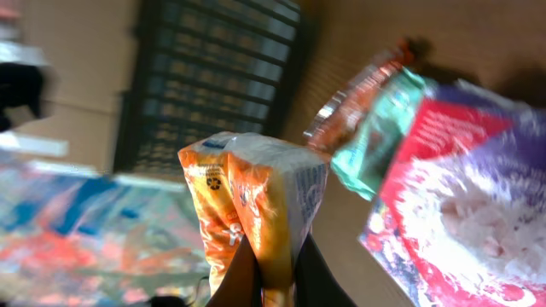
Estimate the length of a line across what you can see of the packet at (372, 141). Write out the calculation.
Physical size: about 11.7 cm
Edge pixels: (347, 187), (411, 72)
Size in pixels = sqrt((411 - 347)^2 + (187 - 72)^2) = 132 px
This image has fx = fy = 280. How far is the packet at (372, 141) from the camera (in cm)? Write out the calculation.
Depth = focal length * physical size / size in pixels = 280 * 11.7 / 132 = 24.8 cm
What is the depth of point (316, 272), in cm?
6.5
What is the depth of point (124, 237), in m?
1.043
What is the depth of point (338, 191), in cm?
33.2
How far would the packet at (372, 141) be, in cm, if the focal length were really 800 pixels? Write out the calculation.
Depth = focal length * physical size / size in pixels = 800 * 11.7 / 132 = 70.9 cm
